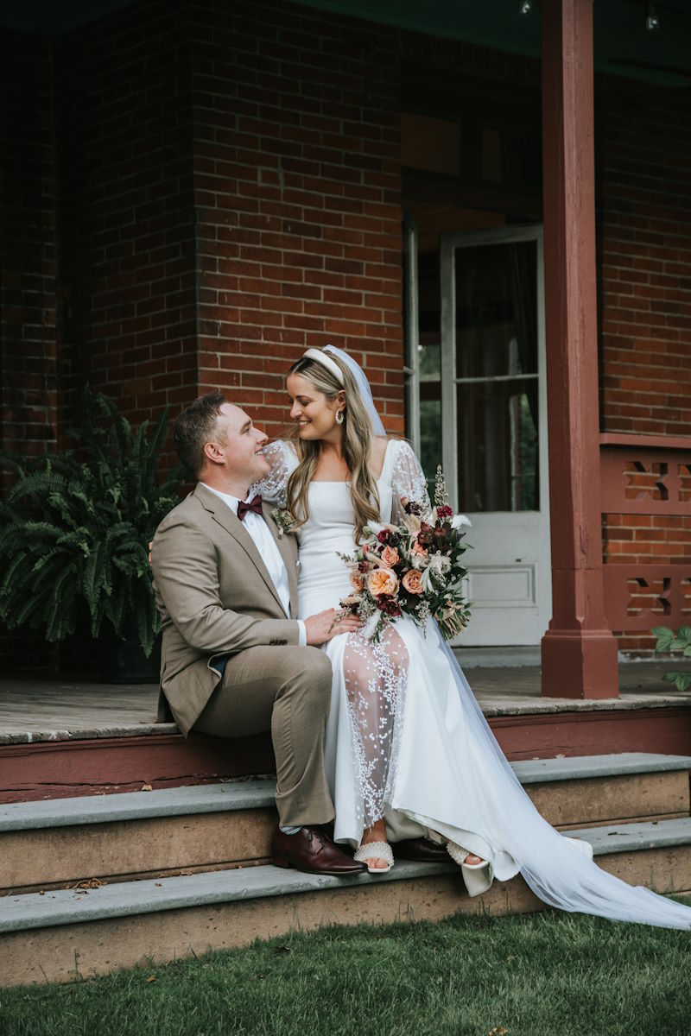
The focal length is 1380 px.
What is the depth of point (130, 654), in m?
6.07
